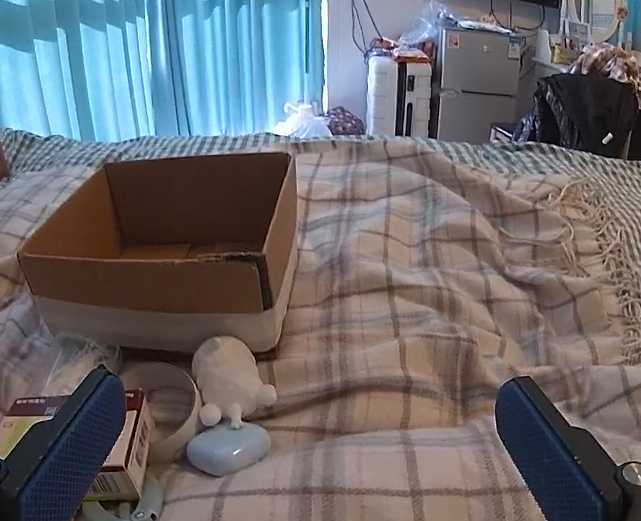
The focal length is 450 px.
white plush visible - Yes.
distance from camera to pixel column 233, row 88 - 238.6 cm.
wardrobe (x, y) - Can't see any wardrobe.
pale blue case (x, y) - column 227, row 449
